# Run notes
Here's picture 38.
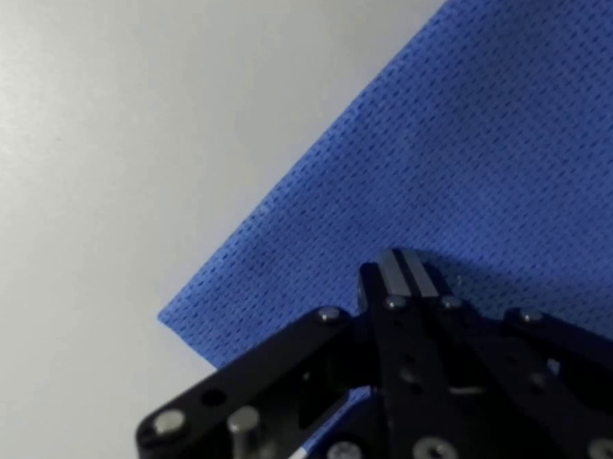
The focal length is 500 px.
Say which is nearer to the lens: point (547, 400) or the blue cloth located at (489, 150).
Point (547, 400) is nearer.
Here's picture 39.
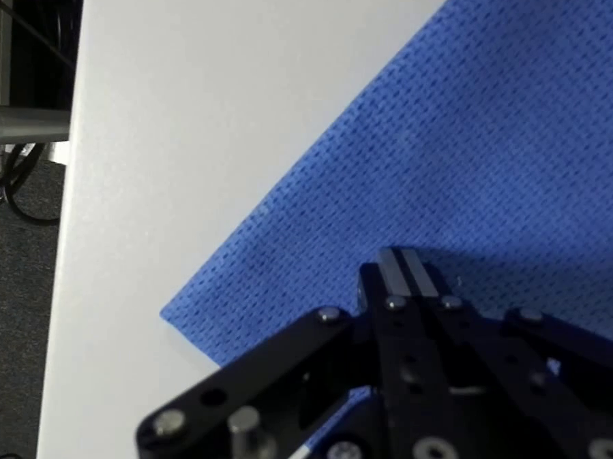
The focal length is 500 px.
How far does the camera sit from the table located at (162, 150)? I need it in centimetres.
It's about 18.0 cm away.
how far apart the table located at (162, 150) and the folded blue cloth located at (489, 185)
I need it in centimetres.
I'd say 11.4 cm.
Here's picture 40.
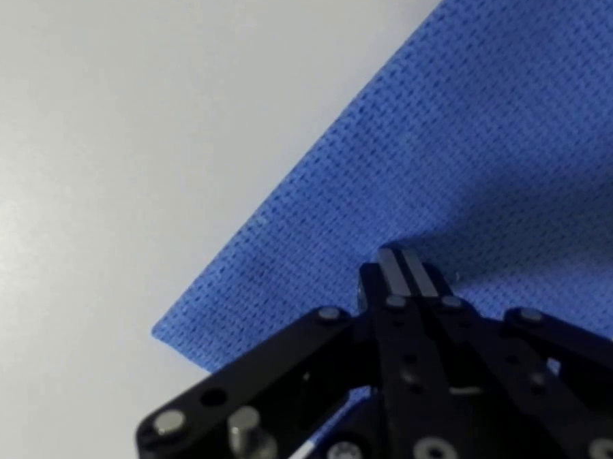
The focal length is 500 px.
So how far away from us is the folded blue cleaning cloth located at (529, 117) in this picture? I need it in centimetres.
That's 15.6 cm.
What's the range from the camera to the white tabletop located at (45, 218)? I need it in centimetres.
Depth: 17.2 cm.
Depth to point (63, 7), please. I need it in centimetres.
It's about 15.3 cm away.
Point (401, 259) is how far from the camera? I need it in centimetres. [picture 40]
Around 16.0 cm.
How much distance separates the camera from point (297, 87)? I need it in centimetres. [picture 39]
Close to 17.1 cm.
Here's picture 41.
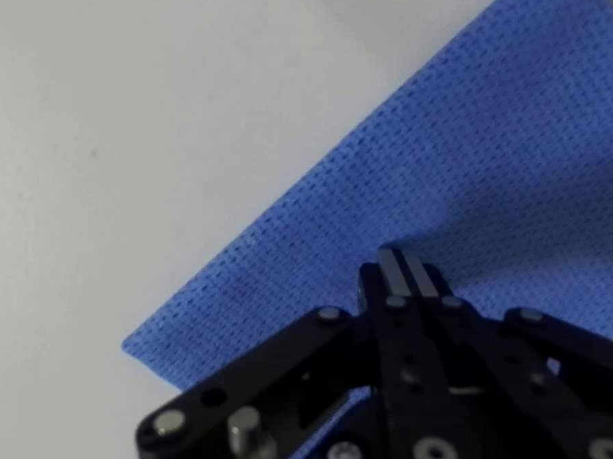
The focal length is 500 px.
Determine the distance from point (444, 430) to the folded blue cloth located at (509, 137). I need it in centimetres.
Roughly 11.0 cm.
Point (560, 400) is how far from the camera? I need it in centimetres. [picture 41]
Point (560, 400) sits about 9.0 cm away.
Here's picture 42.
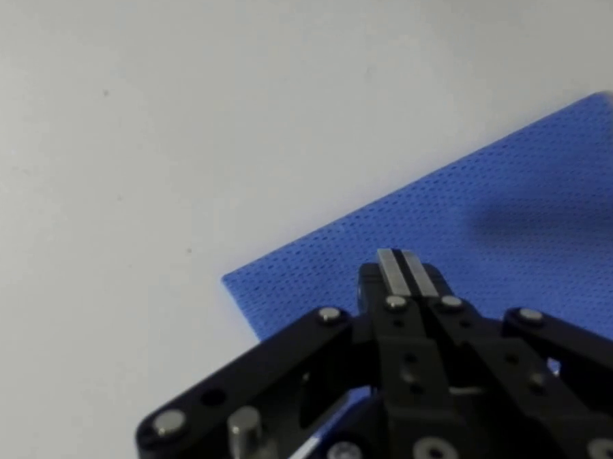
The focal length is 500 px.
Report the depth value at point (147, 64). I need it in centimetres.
Close to 20.2 cm.
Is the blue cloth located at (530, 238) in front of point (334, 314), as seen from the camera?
No.
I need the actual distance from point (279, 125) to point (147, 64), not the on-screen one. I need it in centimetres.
Around 5.8 cm.
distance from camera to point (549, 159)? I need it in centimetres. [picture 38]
16.2 cm from the camera.
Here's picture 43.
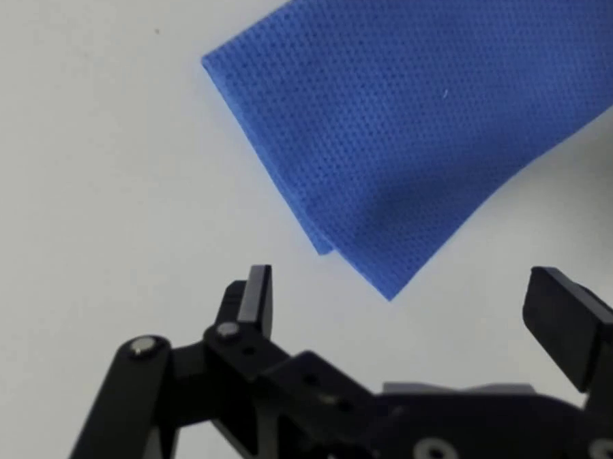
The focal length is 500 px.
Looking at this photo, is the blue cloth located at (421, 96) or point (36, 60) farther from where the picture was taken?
The blue cloth located at (421, 96), it's more distant.
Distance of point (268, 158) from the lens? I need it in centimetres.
Its depth is about 21.9 cm.
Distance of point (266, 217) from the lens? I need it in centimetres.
Roughly 23.2 cm.
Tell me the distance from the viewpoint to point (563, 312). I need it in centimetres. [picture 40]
Roughly 18.1 cm.
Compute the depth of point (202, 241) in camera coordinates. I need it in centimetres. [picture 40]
Maybe 17.7 cm.
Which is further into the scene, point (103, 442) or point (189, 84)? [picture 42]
It's point (103, 442).
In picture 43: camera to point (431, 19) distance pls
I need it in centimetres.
22.2 cm from the camera.
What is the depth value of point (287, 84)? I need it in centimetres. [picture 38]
17.7 cm, roughly.
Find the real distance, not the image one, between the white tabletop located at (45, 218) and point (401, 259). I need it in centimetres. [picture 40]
They're about 12.1 cm apart.
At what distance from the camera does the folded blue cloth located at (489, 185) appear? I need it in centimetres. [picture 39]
Somewhere near 16.2 cm.
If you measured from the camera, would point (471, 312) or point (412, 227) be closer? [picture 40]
It looks like point (471, 312) is nearer.
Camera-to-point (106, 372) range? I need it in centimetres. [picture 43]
The camera is 23.1 cm from point (106, 372).
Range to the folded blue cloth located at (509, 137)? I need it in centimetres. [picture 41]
That's 15.9 cm.
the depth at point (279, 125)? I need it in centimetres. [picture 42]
21.6 cm, roughly.
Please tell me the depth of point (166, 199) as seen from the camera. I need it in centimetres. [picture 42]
Roughly 21.9 cm from the viewpoint.
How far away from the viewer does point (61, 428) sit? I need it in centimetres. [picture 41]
Around 19.2 cm.
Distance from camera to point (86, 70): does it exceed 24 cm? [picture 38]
No.
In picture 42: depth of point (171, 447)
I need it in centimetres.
8.2 cm from the camera.
